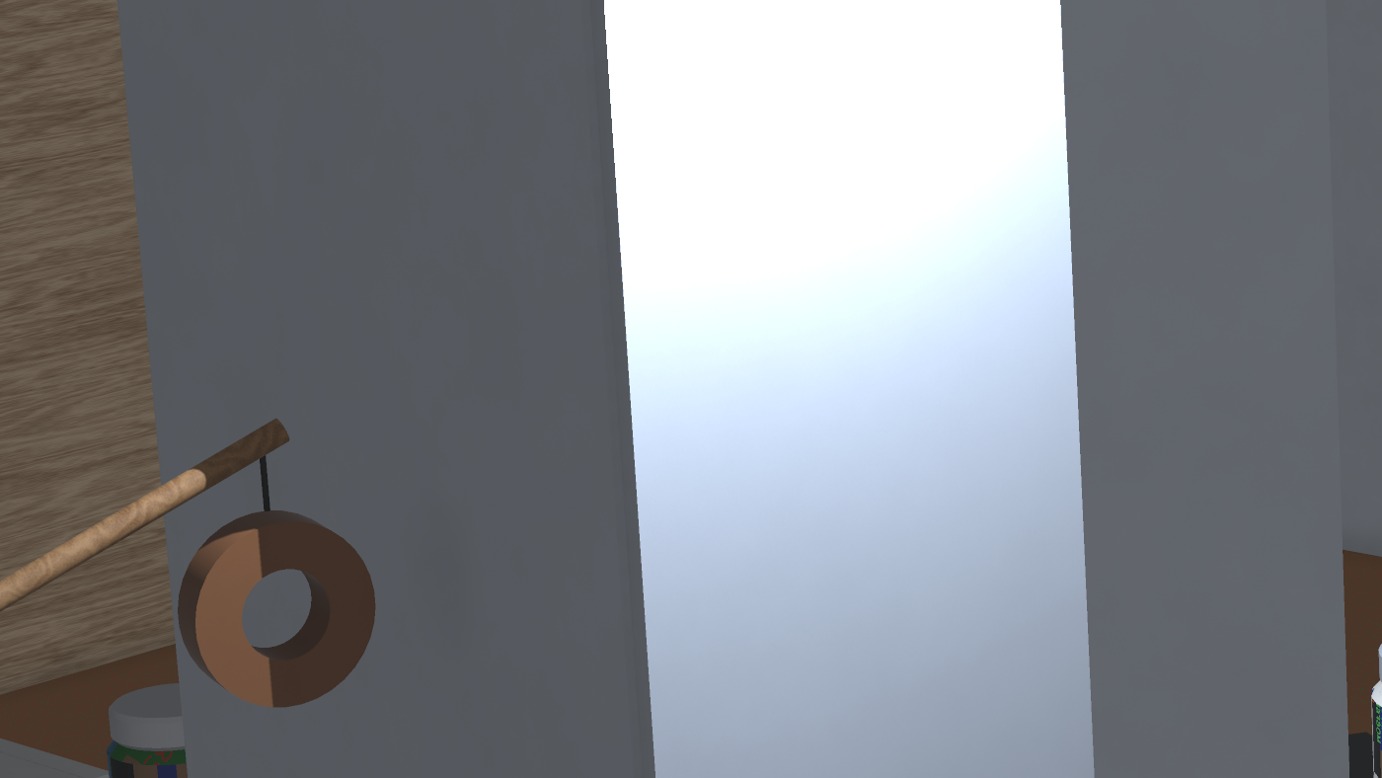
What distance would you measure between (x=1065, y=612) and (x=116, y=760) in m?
0.545

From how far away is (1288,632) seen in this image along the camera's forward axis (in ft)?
6.426

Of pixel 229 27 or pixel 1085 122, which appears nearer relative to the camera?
pixel 229 27

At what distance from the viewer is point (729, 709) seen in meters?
1.499

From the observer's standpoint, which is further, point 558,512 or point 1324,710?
point 1324,710

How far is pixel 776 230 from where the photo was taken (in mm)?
1479

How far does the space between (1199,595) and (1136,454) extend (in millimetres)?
71

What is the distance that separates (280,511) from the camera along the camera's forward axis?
1.551 m

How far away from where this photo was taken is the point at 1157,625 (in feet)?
6.375

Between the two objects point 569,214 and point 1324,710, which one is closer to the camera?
point 569,214

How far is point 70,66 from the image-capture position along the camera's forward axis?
5.042 meters

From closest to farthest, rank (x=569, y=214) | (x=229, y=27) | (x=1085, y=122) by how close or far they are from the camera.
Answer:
(x=569, y=214)
(x=229, y=27)
(x=1085, y=122)

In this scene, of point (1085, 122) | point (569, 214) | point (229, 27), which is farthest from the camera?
point (1085, 122)

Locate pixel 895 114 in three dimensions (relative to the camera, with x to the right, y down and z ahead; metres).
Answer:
(0.068, -0.092, 1.499)

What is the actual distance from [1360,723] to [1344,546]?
0.685 metres

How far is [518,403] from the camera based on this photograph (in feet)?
4.965

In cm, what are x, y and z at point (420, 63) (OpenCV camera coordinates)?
(-9.2, -11.1, 153.0)

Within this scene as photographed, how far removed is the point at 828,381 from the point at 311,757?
12.00 inches

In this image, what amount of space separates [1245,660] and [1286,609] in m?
0.028

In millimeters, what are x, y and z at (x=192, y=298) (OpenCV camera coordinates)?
(-189, -34, 1711)

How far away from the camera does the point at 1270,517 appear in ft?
6.383

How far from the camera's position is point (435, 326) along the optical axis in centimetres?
155.3

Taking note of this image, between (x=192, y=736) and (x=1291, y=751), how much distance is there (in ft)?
1.635
